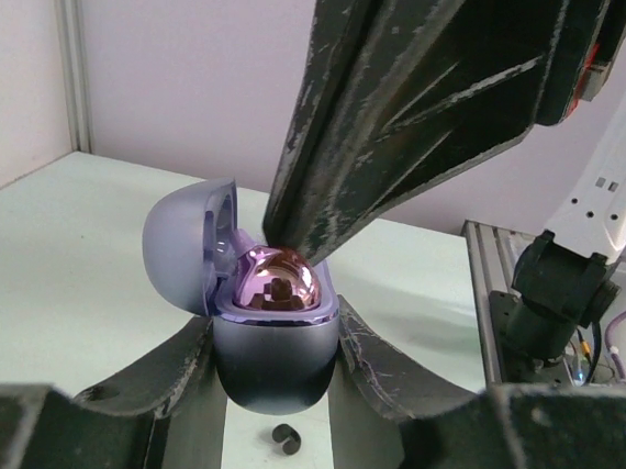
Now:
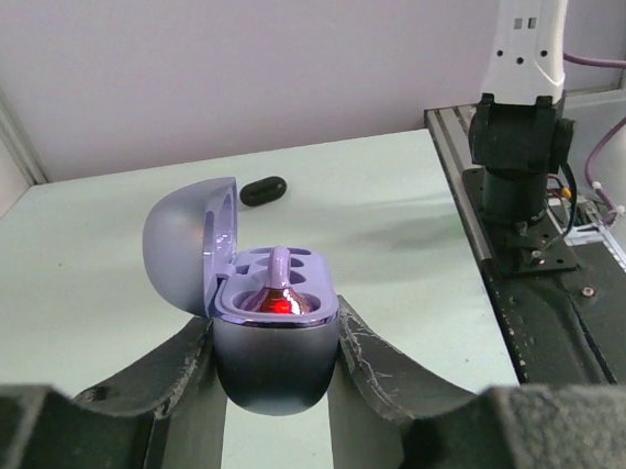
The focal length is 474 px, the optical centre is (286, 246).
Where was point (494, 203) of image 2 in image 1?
[517, 333]
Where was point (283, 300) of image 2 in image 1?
moved
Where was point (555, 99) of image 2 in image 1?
[609, 261]
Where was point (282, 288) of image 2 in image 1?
moved
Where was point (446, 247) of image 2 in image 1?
[460, 357]
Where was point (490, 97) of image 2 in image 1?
[550, 235]
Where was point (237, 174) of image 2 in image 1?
hidden
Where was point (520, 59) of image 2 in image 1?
[590, 213]
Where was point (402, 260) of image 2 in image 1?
[415, 355]
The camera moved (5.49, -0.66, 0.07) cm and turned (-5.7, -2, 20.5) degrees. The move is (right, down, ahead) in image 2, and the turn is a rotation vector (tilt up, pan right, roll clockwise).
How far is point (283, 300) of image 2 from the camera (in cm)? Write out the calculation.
In image 1: it moved, so can't triangulate
Depth ≈ 9.9 cm
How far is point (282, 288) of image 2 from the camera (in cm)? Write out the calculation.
In image 1: it moved, so can't triangulate
Depth ≈ 10.1 cm
